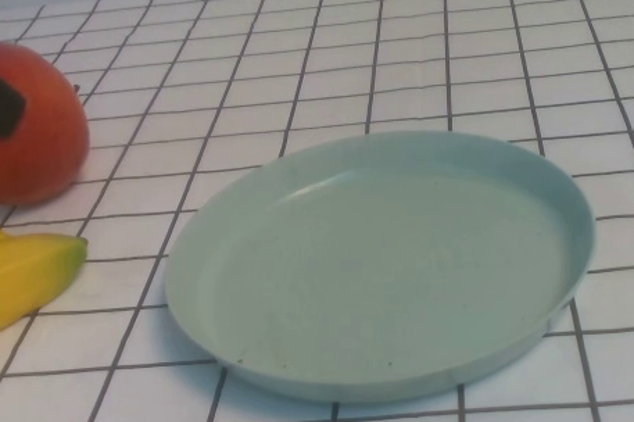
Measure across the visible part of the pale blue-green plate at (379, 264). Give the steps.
Real size: about 18.1 cm
Edges: (165, 290), (593, 247)
Size in the image = sqrt((593 - 165)^2 + (290 - 247)^2) = 430 px
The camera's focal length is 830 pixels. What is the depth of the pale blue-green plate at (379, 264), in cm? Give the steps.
Depth = focal length * real size / size in the image = 830 * 18.1 / 430 = 34.9 cm
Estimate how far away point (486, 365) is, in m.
0.313
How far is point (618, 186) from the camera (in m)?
0.421
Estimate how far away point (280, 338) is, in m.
0.347
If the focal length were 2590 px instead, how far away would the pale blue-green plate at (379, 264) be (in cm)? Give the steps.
Depth = focal length * real size / size in the image = 2590 * 18.1 / 430 = 109.0 cm
